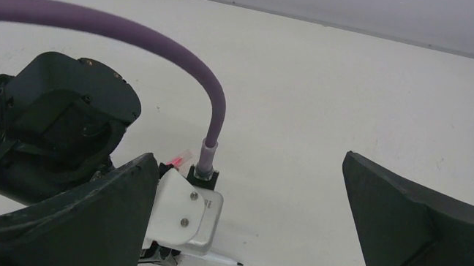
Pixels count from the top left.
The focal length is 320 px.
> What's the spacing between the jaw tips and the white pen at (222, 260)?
~25.2 centimeters
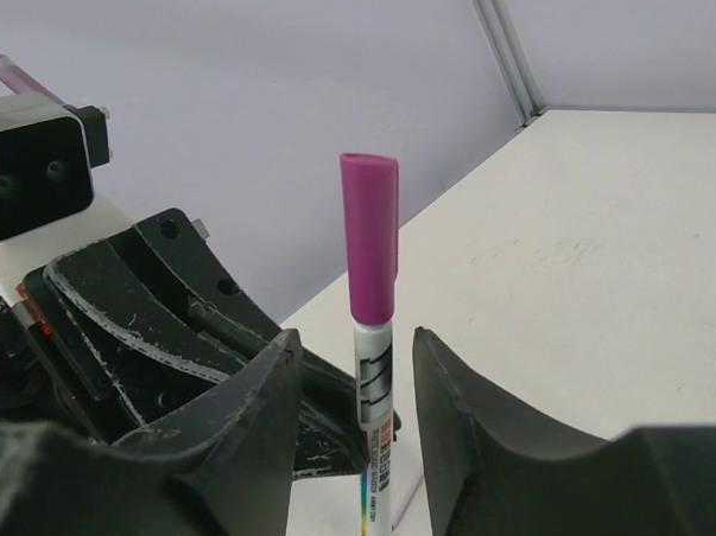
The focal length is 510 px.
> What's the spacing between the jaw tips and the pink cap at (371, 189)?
~5.7 centimeters
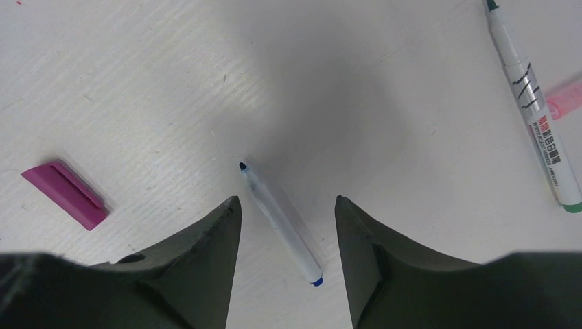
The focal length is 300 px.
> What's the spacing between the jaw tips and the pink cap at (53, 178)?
~11.9 centimeters
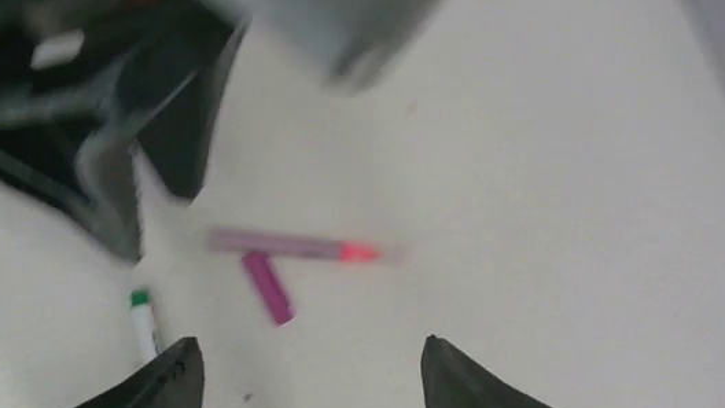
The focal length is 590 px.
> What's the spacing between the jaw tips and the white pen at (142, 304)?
~18.1 centimeters
